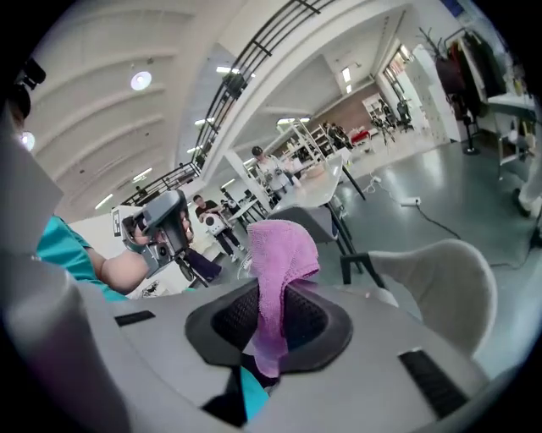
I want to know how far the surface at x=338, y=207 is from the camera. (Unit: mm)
It's about 1627 millimetres away.
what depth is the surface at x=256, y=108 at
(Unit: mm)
I'd estimate 2261 millimetres.
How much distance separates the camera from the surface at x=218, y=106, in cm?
Looks like 280.2 centimetres.
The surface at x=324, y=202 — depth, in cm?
69.9 centimetres.
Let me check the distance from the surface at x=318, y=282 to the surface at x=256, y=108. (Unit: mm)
My estimate is 3249 millimetres.
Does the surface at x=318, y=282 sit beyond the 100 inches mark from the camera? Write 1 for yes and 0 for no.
0
